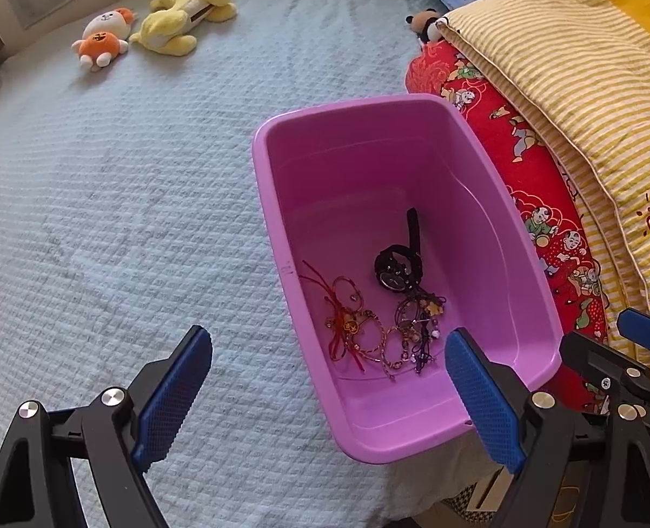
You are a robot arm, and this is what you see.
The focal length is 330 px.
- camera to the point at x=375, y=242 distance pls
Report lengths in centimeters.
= 49.6
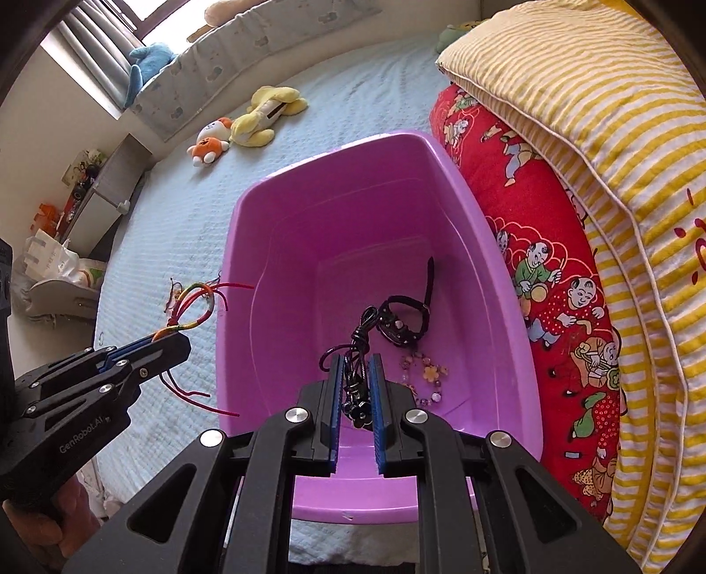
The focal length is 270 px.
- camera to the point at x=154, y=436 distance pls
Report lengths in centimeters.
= 44.9
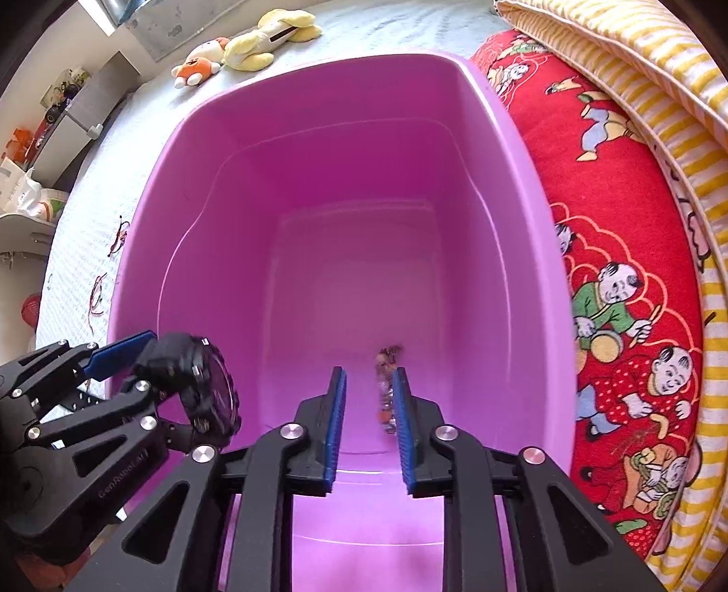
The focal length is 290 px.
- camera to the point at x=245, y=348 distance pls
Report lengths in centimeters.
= 27.8
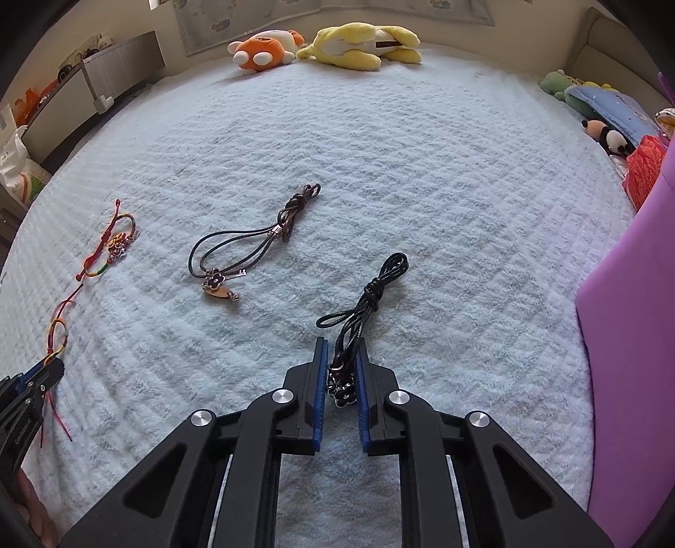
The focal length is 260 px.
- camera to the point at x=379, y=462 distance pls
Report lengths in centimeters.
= 9.8
